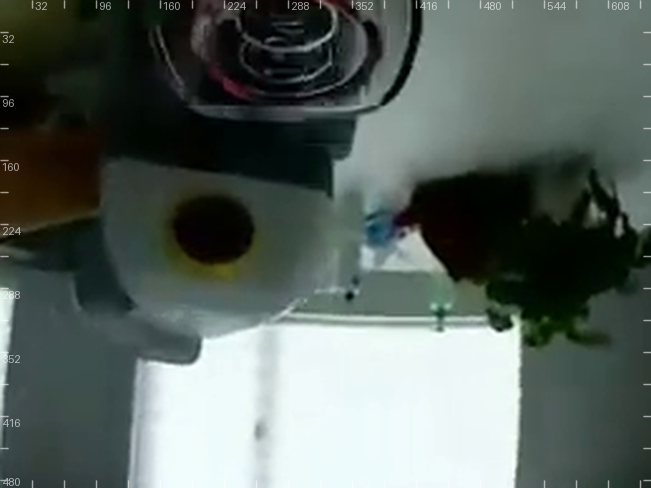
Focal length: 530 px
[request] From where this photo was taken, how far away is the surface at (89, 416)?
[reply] 2189 millimeters
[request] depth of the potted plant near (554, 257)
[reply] 937 millimeters
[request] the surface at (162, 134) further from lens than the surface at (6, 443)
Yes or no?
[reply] No
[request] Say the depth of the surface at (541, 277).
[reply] 948 millimeters
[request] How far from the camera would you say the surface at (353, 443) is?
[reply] 2365 millimeters
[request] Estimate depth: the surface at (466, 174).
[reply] 1034 millimeters
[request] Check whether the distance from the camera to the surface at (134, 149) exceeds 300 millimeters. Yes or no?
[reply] No
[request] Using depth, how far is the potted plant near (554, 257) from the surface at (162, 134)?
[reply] 906 millimeters
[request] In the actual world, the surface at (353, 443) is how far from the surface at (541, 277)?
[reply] 1680 millimeters
